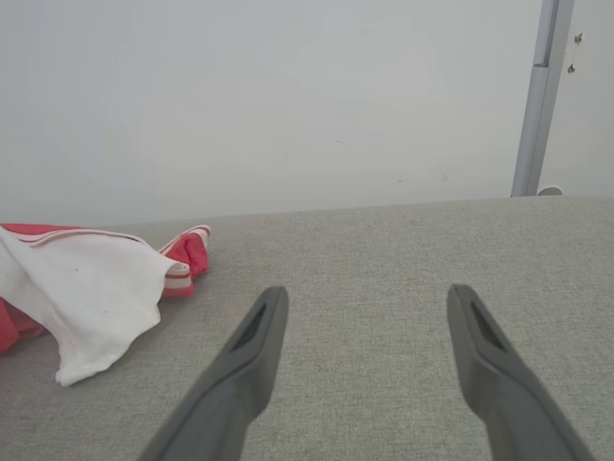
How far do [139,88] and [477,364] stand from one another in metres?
0.551

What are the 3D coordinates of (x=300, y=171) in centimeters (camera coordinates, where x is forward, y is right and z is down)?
(58.1, -0.8, -8.4)

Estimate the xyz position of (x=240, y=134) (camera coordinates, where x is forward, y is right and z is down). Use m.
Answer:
(0.556, -0.089, -0.130)

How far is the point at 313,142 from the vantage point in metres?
0.558

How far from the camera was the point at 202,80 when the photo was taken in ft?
1.705

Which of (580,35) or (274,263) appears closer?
(274,263)

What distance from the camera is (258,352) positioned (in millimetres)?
93

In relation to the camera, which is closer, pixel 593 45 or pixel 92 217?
pixel 593 45

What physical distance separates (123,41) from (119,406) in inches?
16.78

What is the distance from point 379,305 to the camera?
28.2 centimetres

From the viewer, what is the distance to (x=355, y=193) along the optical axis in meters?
0.594

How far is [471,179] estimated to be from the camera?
57.0 cm

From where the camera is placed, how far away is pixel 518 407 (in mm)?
66

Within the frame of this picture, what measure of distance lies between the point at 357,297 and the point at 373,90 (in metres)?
0.327

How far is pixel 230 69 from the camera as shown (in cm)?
51.1

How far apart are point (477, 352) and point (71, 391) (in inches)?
10.38

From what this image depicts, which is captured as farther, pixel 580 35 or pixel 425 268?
pixel 580 35

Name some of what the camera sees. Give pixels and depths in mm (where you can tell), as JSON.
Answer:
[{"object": "pale wall", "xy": [248, 69], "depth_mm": 510}, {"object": "vertical metal strip", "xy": [541, 69]}]
